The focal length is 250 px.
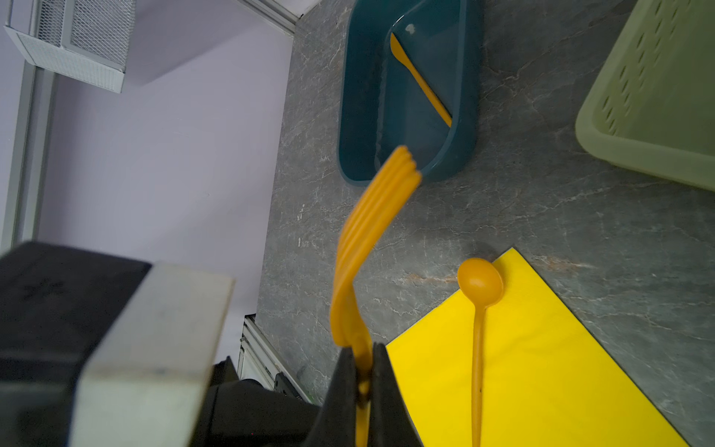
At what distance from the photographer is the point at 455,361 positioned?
252 millimetres

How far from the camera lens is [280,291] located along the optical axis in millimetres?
548

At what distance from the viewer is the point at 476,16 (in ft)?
0.773

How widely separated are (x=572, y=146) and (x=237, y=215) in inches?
24.67

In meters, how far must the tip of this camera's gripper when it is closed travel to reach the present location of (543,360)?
0.191

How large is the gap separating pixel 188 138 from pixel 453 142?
1.838ft

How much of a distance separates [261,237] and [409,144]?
19.33 inches

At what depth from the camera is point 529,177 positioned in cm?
22.2

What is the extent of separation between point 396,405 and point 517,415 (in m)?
0.223

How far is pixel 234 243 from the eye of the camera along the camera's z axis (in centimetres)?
61.3

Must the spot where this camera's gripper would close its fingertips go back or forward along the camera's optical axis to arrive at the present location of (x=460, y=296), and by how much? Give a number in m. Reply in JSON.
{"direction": "forward", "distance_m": 0.161}

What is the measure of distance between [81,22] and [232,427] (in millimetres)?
488

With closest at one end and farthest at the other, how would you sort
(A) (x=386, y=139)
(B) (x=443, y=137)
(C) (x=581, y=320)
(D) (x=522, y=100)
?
(C) (x=581, y=320) → (D) (x=522, y=100) → (B) (x=443, y=137) → (A) (x=386, y=139)

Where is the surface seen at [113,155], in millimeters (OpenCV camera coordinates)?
(-461, -104, 465)

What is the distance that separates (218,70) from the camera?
56.1 cm

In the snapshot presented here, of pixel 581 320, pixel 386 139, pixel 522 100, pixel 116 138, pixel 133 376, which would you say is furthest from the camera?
pixel 116 138

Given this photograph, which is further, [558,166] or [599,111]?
[558,166]

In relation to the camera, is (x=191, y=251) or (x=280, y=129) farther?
(x=280, y=129)

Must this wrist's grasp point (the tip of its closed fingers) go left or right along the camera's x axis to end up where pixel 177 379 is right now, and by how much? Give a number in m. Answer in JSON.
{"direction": "left", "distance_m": 0.034}

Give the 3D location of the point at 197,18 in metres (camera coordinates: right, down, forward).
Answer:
(-0.346, -0.387, 0.527)

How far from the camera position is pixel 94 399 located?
42 millimetres

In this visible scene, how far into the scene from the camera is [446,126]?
0.923 feet

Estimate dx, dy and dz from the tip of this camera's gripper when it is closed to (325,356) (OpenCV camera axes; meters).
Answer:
(-0.058, 0.165, 0.315)

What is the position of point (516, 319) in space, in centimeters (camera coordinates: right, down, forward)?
(13.4, 8.5, 21.7)

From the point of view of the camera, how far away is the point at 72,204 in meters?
0.439

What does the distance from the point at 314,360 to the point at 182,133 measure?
0.504m

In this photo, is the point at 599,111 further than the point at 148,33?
No
